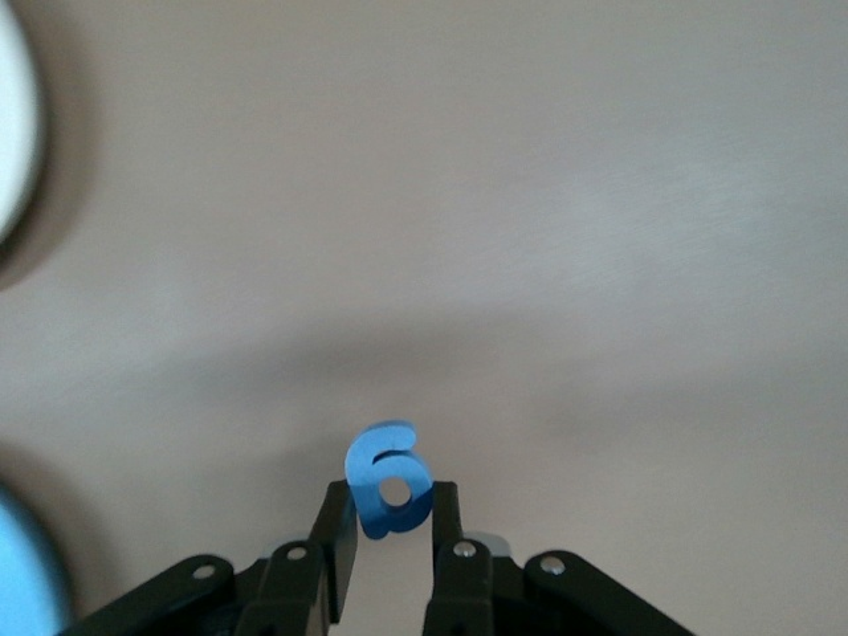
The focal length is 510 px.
1. Estimate the actual length of the blue curled letter.
A. 51 mm
B. 32 mm
C. 21 mm
D. 79 mm
B
2. Looking at this photo, what's the depth of the blue curled letter?
A. 152 mm
B. 300 mm
A
3. How wide is the blue curled letter from the gripper's point of view?
A. 12 mm
B. 6 mm
C. 23 mm
C
